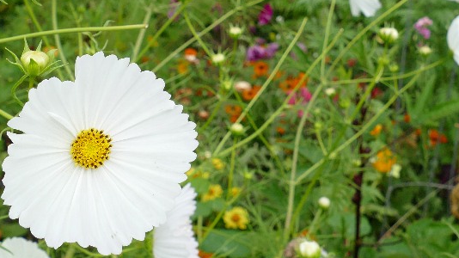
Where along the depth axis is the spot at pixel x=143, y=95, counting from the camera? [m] 0.309 meters
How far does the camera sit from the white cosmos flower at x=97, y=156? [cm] 31.4 centimeters
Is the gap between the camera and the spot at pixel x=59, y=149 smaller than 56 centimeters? yes
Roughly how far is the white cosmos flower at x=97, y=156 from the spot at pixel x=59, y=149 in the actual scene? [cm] 1.5 centimeters
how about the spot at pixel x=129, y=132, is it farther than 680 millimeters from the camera no
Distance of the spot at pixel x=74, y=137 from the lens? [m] 0.313 meters
